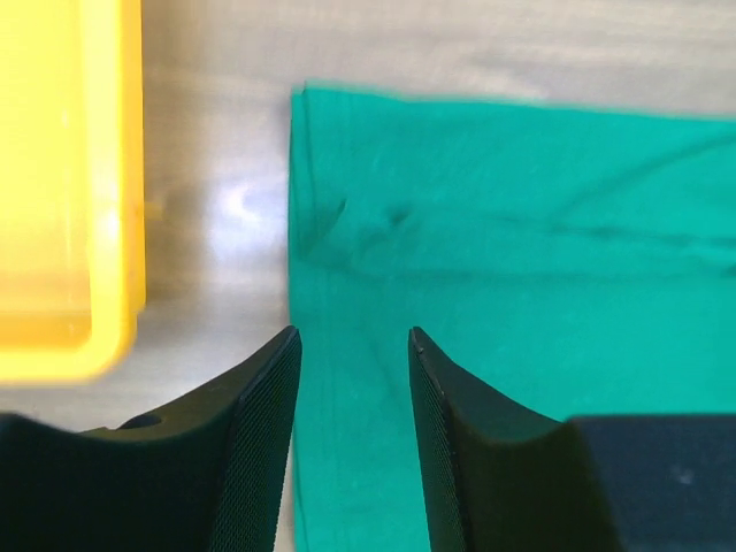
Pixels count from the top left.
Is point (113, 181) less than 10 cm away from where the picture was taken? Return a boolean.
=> False
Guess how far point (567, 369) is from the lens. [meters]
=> 0.248 m
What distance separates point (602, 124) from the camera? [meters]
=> 0.239 m
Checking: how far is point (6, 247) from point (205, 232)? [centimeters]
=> 8.9 cm
